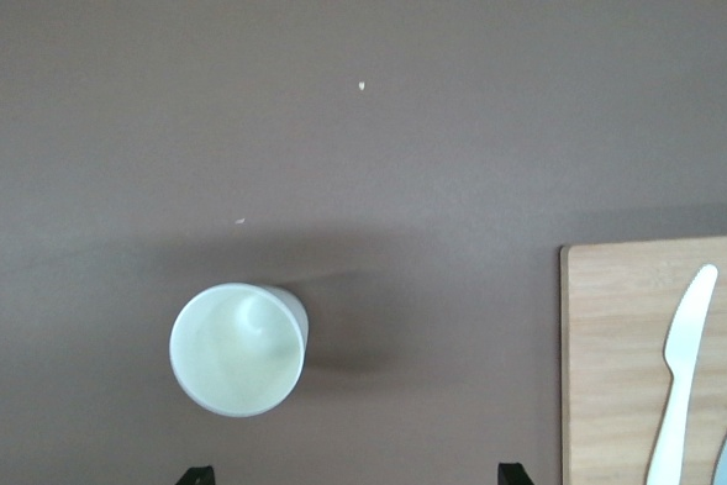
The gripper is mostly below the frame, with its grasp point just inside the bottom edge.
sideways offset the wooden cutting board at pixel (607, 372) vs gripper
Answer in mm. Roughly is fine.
170 mm to the right
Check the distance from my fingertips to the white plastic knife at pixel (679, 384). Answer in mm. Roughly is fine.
about 282 mm
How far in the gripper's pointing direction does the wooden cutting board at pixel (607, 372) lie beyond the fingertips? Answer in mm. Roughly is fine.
about 175 mm
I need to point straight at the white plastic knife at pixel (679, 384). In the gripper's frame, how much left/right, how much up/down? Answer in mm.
222 mm to the right, 23 mm down
